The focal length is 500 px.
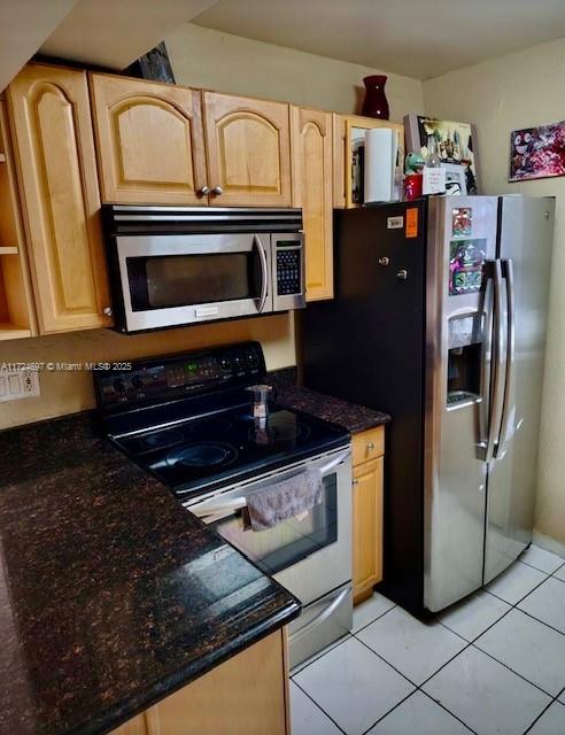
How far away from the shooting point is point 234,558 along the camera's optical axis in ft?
3.55

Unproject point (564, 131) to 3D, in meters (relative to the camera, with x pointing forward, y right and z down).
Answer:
(2.14, 1.20, -1.01)

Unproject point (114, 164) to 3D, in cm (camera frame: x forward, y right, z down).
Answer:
(147, -49, -59)

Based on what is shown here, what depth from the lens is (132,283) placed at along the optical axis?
59.4 inches

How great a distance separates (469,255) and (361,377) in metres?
0.65

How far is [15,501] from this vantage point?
4.56ft

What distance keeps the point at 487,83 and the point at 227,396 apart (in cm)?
191

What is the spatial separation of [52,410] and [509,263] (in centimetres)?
176

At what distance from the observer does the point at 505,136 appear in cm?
235

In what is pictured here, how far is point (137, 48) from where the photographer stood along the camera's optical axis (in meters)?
1.30

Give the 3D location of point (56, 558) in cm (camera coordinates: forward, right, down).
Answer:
(111, -50, 42)

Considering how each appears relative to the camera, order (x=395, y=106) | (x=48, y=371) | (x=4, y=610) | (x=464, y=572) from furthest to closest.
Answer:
(x=395, y=106) > (x=464, y=572) > (x=48, y=371) > (x=4, y=610)

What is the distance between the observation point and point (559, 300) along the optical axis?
2.29 meters

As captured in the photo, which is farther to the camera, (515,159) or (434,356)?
(515,159)

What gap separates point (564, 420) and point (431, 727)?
146 centimetres

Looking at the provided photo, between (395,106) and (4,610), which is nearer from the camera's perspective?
(4,610)

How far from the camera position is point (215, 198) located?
5.50 feet

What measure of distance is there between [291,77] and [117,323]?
1406mm

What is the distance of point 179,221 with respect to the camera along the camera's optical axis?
5.11 ft

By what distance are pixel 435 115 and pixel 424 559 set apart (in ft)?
7.18

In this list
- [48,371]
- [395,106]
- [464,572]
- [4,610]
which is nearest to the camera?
[4,610]

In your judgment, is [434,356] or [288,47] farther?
[288,47]

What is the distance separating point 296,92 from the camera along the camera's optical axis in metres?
2.22
